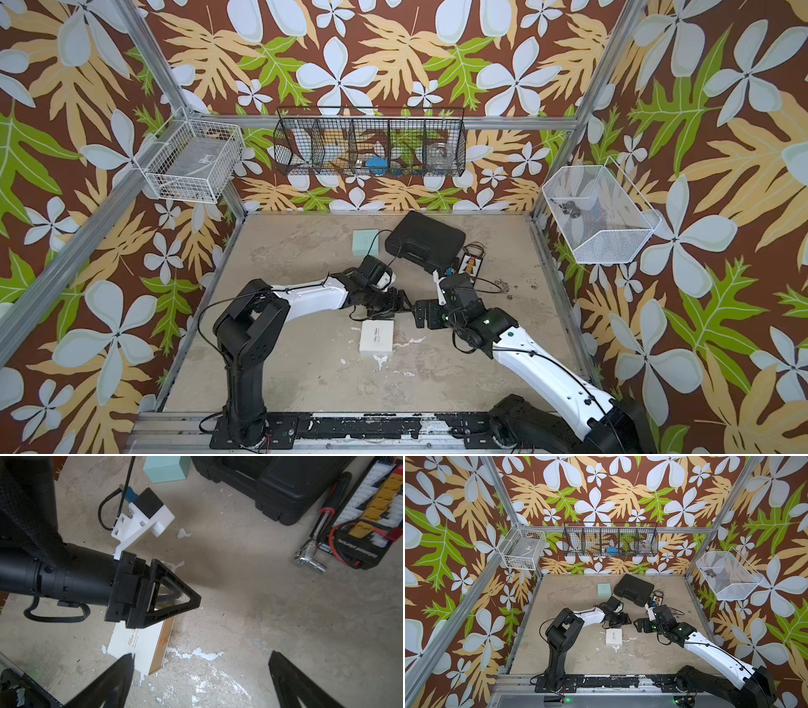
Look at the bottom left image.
Input: What left-right shift would put the TCP in line with the paint chips near (x=197, y=653)?
Output: 0.7 centimetres to the left or so.
Input: how far do I still have to push forward to be even with the paint chips near (x=197, y=653)
Output: 9.5 centimetres in the pointing direction.
